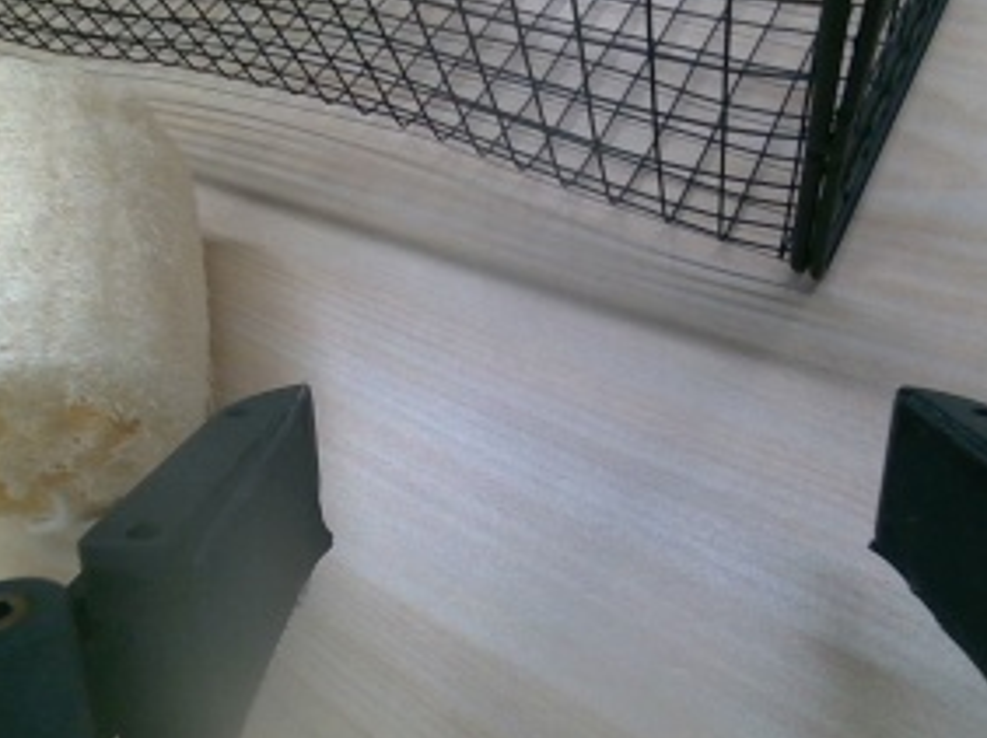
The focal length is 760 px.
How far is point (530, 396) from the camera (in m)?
0.157
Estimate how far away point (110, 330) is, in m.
0.128
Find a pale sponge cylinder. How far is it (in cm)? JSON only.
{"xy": [22, 348], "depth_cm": 12.0}
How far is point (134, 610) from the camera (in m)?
0.064
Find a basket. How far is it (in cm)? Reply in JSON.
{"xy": [684, 85], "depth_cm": 18.9}
